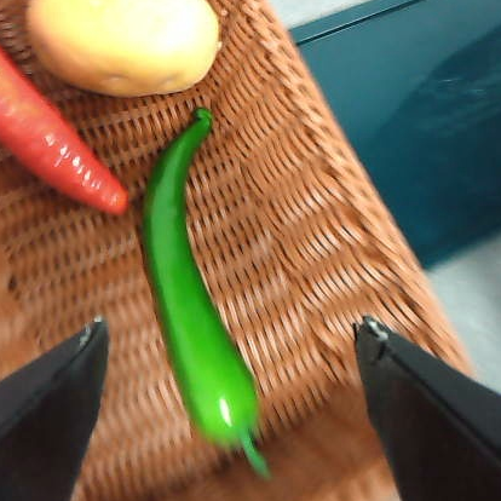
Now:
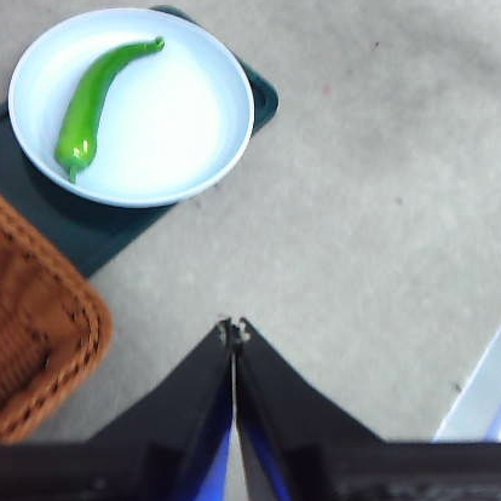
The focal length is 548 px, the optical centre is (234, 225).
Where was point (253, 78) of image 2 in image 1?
out of view
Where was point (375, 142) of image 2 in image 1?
out of view
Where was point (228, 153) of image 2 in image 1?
out of view
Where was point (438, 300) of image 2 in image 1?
out of view
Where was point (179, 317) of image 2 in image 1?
out of view
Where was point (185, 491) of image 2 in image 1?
on the gripper
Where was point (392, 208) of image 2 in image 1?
out of view
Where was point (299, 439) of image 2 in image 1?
on the gripper
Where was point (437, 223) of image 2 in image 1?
out of view
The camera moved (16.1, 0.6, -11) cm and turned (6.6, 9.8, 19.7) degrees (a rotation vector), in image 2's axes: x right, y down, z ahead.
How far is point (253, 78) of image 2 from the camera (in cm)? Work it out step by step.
Same point in image 1: out of view, so can't triangulate
Depth by eye ≈ 52.2 cm
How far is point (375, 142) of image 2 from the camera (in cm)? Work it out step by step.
Same point in image 1: out of view, so can't triangulate
Depth by eye ≈ 51.7 cm
